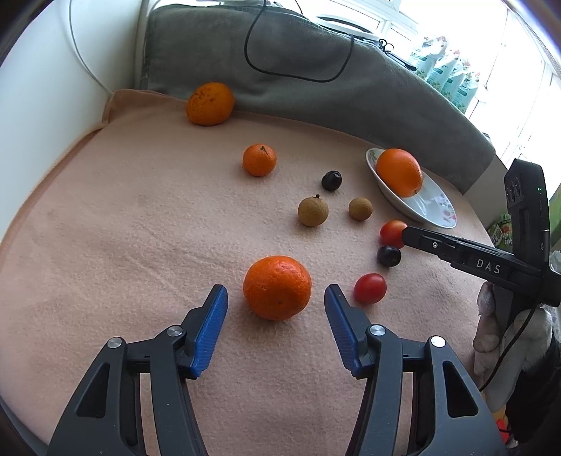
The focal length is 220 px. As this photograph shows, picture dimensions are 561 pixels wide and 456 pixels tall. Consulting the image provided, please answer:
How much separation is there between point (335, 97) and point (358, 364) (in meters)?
0.350

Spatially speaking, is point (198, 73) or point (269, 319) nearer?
point (269, 319)

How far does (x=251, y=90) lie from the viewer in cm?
28.9

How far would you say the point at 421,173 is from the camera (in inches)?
9.62

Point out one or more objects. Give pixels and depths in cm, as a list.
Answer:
- mandarin (276, 287): 11.4 cm
- small cherry tomato (369, 288): 14.4 cm
- grey cushion (315, 87): 28.0 cm
- peach blanket (122, 228): 14.1 cm

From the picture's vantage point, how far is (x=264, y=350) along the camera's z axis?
11.6 centimetres

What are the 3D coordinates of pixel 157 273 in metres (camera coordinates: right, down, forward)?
(-0.081, 0.027, 0.129)

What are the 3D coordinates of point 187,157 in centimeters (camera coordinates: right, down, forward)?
(-10.1, -8.5, 21.8)

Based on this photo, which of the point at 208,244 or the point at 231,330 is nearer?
the point at 231,330

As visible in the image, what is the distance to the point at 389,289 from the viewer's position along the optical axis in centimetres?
16.8

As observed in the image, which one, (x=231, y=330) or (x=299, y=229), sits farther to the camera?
(x=299, y=229)

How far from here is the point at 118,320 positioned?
0.099m

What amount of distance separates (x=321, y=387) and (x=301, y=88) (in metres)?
0.366

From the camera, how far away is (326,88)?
27.8 cm

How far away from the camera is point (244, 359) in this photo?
0.109 metres

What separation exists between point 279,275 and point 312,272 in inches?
2.15

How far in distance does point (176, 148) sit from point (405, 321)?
300mm

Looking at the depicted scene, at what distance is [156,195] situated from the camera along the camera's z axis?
17.3 centimetres
